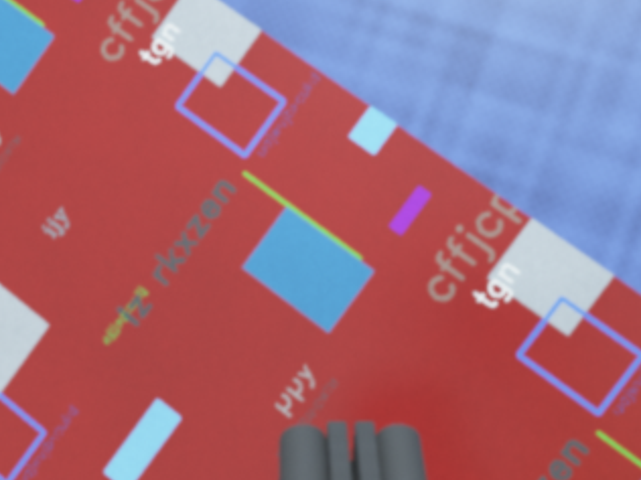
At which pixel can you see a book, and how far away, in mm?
(100, 329), 149 mm

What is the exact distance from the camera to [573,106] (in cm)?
15.1

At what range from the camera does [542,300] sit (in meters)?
0.140

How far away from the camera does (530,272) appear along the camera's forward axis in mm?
141

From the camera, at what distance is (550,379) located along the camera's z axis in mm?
140

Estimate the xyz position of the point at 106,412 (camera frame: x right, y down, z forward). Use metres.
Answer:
(-0.030, 0.024, 0.148)

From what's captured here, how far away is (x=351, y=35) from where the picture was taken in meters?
0.156

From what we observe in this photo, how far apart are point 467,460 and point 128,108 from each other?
0.218 ft

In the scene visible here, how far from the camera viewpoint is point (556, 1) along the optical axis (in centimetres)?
15.2

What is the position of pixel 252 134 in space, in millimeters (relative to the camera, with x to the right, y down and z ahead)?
(-9, -14, 147)

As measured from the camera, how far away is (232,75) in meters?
0.148

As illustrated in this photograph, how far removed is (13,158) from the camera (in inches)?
5.99
